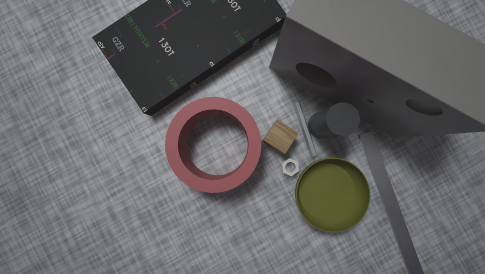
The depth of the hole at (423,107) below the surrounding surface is 0.3 centimeters.
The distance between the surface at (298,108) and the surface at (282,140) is 5.1 centimeters.
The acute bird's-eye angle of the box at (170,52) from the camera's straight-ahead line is 52°.
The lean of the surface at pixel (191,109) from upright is 90°.
